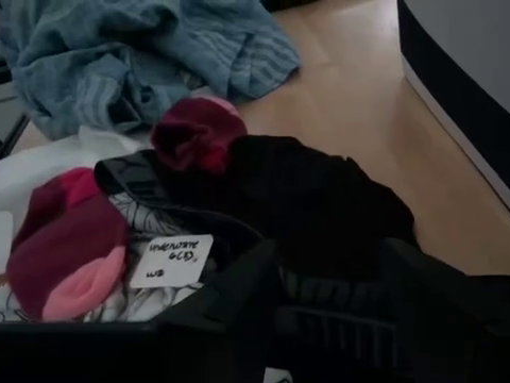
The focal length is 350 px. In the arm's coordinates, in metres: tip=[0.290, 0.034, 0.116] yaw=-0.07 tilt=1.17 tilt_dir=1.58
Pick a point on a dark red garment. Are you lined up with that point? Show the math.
Dark red garment: at (73, 230)
Going straight down, the gripper lands at: (345, 344)
Error right in the image ≈ -0.173 m
Error up in the image ≈ 0.083 m
Image right, in the arm's axes = (cos(yaw), sin(yaw)) = (cos(-0.07), sin(-0.07)) = (0.998, -0.070)
Image up, in the arm's axes = (-sin(yaw), cos(yaw)) = (0.070, 0.998)
Move = error right × image right + error up × image up = -0.173 × (0.998, -0.070) + 0.083 × (0.070, 0.998) = (-0.167, 0.095) m
Target = tip + move = (0.290, 0.034) + (-0.167, 0.095) = (0.123, 0.129) m
Length of the move = √((-0.167)² + 0.095²) = 0.192 m
Lined up (within 0.02 m)? 0.192 ≥ 0.02, so no
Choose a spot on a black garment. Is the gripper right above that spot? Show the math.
Black garment: at (292, 195)
Going straight down, the gripper lands at: (345, 344)
Error right in the image ≈ -0.024 m
Error up in the image ≈ 0.095 m
Image right, in the arm's axes = (cos(yaw), sin(yaw)) = (cos(-0.07), sin(-0.07)) = (0.998, -0.070)
Image up, in the arm's axes = (-sin(yaw), cos(yaw)) = (0.070, 0.998)
Move = error right × image right + error up × image up = -0.024 × (0.998, -0.070) + 0.095 × (0.070, 0.998) = (-0.017, 0.096) m
Target = tip + move = (0.290, 0.034) + (-0.017, 0.096) = (0.273, 0.130) m
Length of the move = √((-0.017)² + 0.096²) = 0.097 m
Lined up (within 0.02 m)? 0.097 ≥ 0.02, so no
